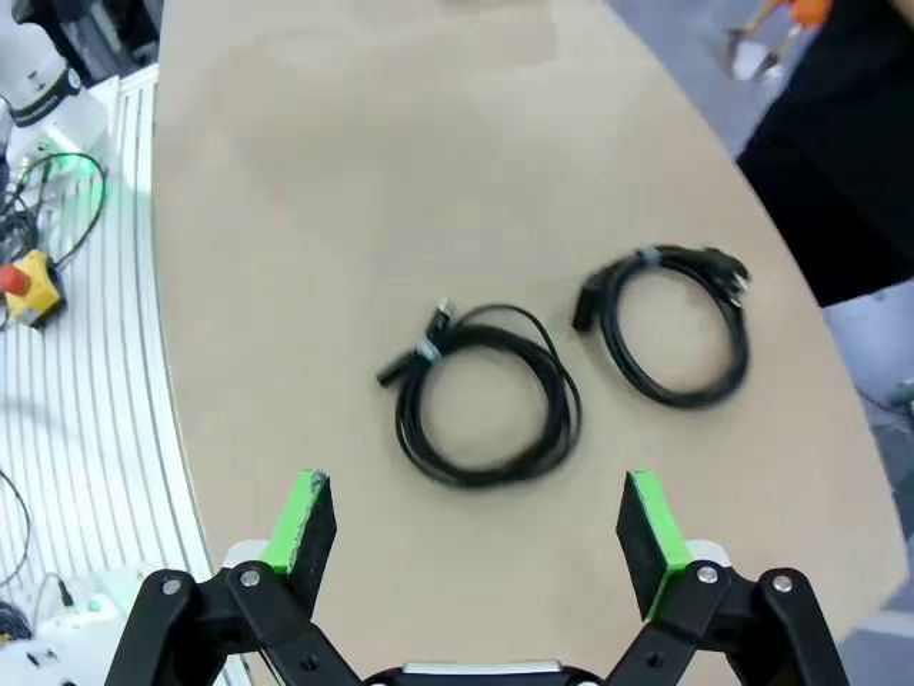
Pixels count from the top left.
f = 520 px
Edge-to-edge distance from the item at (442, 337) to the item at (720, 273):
25 mm
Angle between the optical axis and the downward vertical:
19 degrees
